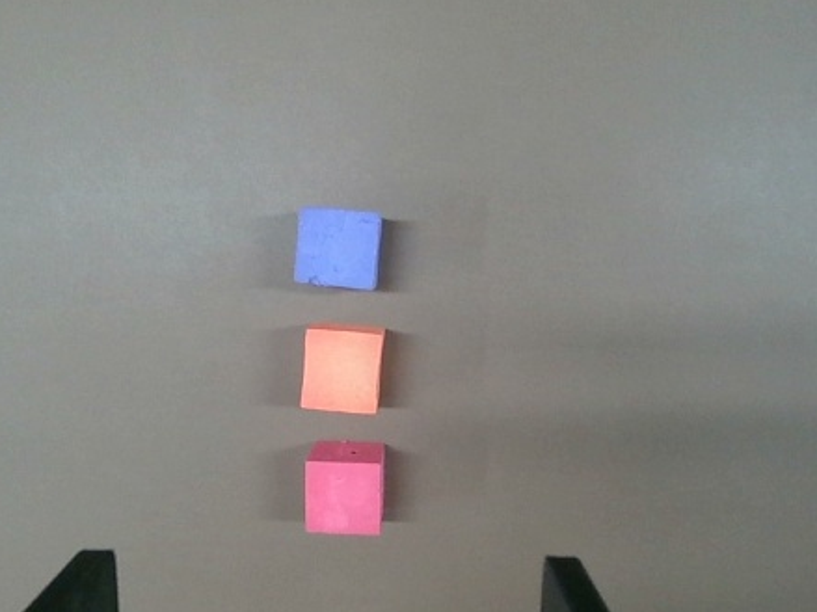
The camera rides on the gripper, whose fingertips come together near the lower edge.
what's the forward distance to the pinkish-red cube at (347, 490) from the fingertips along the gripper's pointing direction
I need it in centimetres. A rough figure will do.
40 cm.
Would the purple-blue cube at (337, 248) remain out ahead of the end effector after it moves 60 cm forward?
No.
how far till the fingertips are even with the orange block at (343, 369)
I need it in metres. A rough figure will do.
0.40 m.
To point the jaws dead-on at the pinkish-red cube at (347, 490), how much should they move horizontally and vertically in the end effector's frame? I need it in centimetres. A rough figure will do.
Left 1 cm, down 10 cm.
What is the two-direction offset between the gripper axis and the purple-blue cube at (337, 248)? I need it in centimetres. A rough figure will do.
Left 2 cm, up 9 cm.
